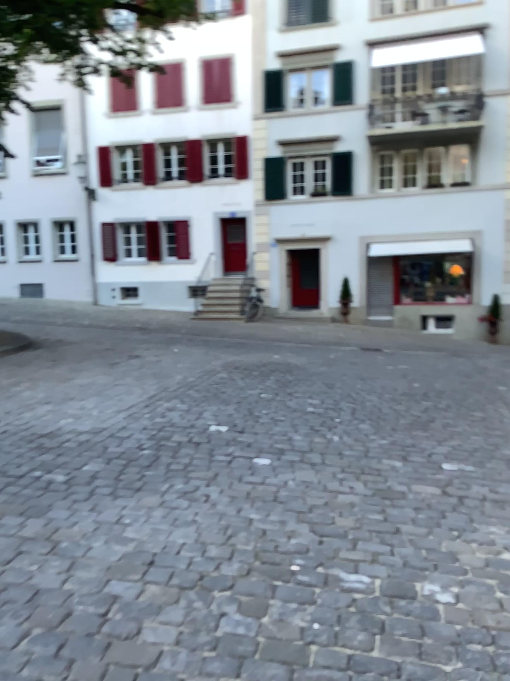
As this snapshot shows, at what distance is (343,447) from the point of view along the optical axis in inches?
175

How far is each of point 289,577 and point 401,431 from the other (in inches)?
106

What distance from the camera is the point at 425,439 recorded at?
4.68 metres

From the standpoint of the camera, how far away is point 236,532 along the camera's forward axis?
2.90 metres

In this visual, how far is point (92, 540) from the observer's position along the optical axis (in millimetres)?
2768

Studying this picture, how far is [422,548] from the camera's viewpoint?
9.07 feet

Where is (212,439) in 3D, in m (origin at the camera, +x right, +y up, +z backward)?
(-0.34, -0.86, -4.57)

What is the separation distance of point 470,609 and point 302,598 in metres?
0.67

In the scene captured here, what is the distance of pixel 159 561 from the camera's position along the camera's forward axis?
8.47 feet

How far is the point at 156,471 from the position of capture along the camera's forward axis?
3.78 metres

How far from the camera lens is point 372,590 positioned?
2375 mm

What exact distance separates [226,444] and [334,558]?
190 cm

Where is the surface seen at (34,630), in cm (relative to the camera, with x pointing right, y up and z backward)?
(-80, -109, -206)

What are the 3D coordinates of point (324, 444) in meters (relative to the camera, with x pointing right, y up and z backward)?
(0.56, -0.89, -4.50)

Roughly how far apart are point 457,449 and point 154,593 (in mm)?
2890

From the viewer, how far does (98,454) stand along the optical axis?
4.06 m

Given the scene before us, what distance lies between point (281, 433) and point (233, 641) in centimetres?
276
